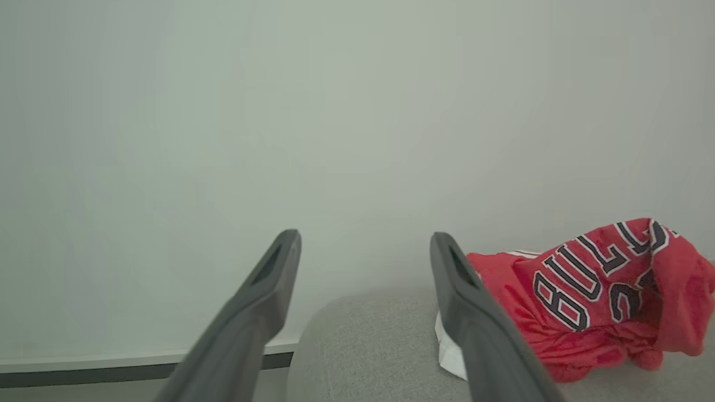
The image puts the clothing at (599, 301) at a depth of 27.6 centimetres.
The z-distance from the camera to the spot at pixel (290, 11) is 56.0 centimetres.
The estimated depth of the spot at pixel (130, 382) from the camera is 69.4 centimetres.
